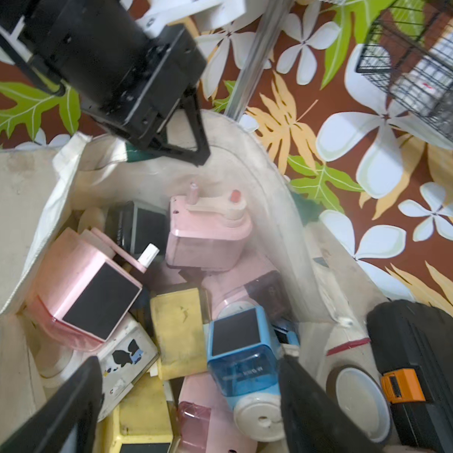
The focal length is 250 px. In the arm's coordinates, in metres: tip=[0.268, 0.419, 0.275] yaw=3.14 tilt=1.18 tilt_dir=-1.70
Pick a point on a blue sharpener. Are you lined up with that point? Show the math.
Blue sharpener: pixel (240, 345)
Spot straight below the gripper: (134, 417)
Error right in the image: about 0.072 m
Error up in the image: about 0.041 m
Image right, in the arm's axes = (cos(yaw), sin(yaw)) = (cos(3.14), sin(3.14)) = (-1.000, 0.002)
Image up, in the arm's axes = (-sin(yaw), cos(yaw)) = (-0.002, -1.000)
Move = error right * image right + error up * image up = 0.072 * (-1.000, 0.002) + 0.041 * (-0.002, -1.000) = (-0.072, -0.041) m
New position = tip + move = (0.268, 0.419) + (-0.072, -0.041) = (0.196, 0.378) m
Distance to move = sqrt((-0.072)^2 + (-0.041)^2) = 0.083 m
Lined up (within 0.02 m)? 0.083 >= 0.02, so no
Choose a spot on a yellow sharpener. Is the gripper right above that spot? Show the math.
Yellow sharpener: pixel (178, 325)
Spot straight below the gripper: (134, 417)
Error right in the image: about 0.030 m
Error up in the image: about 0.069 m
Image right, in the arm's axes = (cos(yaw), sin(yaw)) = (cos(3.14), sin(3.14)) = (-1.000, 0.002)
Image up, in the arm's axes = (-sin(yaw), cos(yaw)) = (-0.002, -1.000)
Move = error right * image right + error up * image up = 0.030 * (-1.000, 0.002) + 0.069 * (-0.002, -1.000) = (-0.030, -0.069) m
New position = tip + move = (0.268, 0.419) + (-0.030, -0.069) = (0.238, 0.350) m
Distance to move = sqrt((-0.030)^2 + (-0.069)^2) = 0.075 m
Lined up (within 0.02 m)? 0.075 >= 0.02, so no
